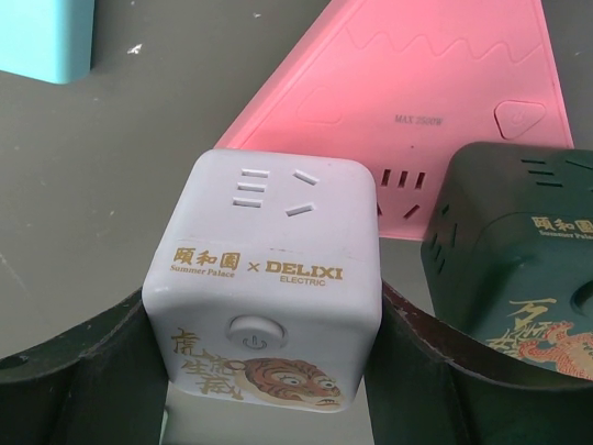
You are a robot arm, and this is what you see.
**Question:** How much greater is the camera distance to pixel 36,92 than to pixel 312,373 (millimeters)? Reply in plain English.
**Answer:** Along the optical axis, pixel 36,92 is offset behind pixel 312,373 by 70 mm.

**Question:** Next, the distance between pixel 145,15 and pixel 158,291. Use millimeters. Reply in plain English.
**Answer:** Going straight from pixel 145,15 to pixel 158,291 covers 124 mm.

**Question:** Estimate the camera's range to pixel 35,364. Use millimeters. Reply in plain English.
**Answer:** The range from the camera to pixel 35,364 is 71 mm.

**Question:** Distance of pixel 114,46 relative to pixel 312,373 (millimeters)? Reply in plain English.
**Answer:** The Euclidean distance from pixel 312,373 to pixel 114,46 measures 149 mm.

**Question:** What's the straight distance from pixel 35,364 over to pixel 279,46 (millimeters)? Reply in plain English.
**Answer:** The vector from pixel 35,364 to pixel 279,46 has a length of 143 mm.

